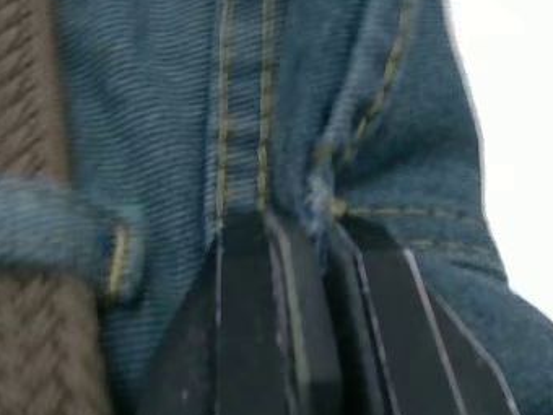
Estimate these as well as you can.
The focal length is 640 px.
Seen from the camera, of the spot at pixel (475, 355) and the spot at pixel (378, 197) the further one is the spot at pixel (378, 197).
The estimated depth of the spot at pixel (152, 64) from the camera is 11 centimetres.
Straight-line distance, the spot at pixel (327, 179) to the spot at pixel (95, 407): 4 centimetres.
Relative to the camera, the spot at pixel (95, 407) sits at a depth of 8 centimetres.
The distance separating the spot at pixel (378, 197) and the spot at pixel (135, 160) is roughly 4 centimetres.
The spot at pixel (327, 179) lies at roughly 9 centimetres from the camera.
The estimated distance from the spot at pixel (152, 64) to the spot at pixel (91, 310) is 4 centimetres.
The camera sees the spot at pixel (135, 160) at a depth of 10 centimetres.
